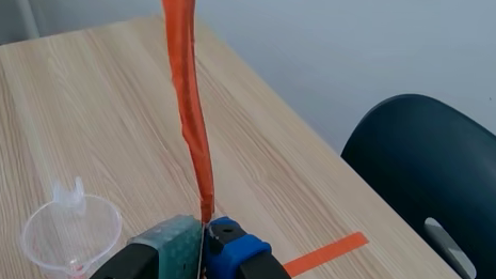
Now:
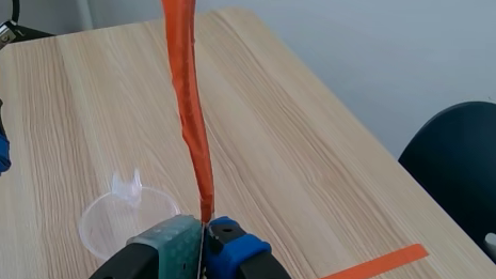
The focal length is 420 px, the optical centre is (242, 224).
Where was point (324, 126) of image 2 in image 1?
[268, 125]
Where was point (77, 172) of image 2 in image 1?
[22, 183]
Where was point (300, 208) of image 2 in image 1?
[245, 206]
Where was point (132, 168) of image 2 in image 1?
[75, 176]
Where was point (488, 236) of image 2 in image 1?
[426, 220]
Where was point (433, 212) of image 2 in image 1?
[372, 201]
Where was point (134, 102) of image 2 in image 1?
[79, 110]
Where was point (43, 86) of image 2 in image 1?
out of view
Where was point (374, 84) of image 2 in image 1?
[321, 82]
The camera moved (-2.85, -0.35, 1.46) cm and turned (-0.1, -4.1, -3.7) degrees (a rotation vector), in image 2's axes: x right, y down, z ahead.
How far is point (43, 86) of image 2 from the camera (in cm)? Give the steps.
Same point in image 1: out of view, so can't triangulate
Depth ≈ 69.8 cm
